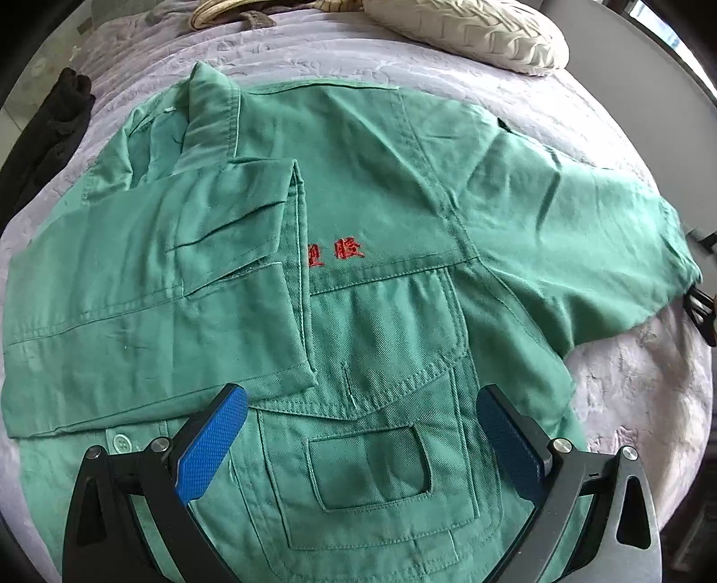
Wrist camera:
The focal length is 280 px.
Query: What's the depth to the spot at (349,361)? No need to be exact. Say it as you would aloud.
Result: Twelve centimetres.
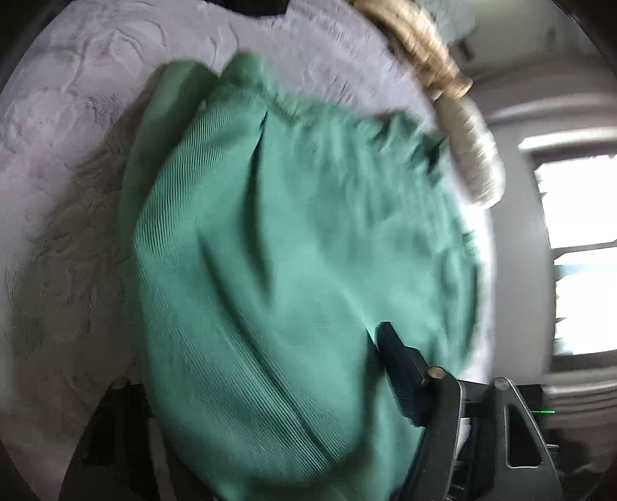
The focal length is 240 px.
Query: What's the depth to the spot at (413,273)? No need to be exact. Say it as you would aloud.
Result: Twenty-four centimetres.
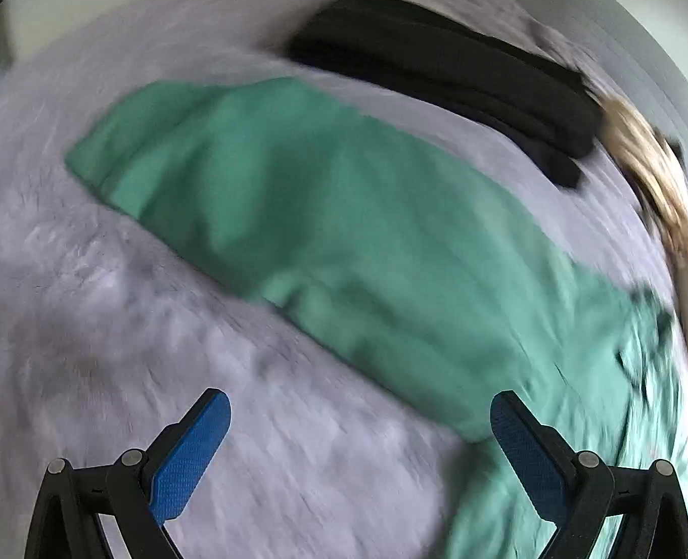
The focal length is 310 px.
Query: What's the depth to the spot at (428,442)? No need to be exact. Say it as you would aloud.
Result: Nineteen centimetres.
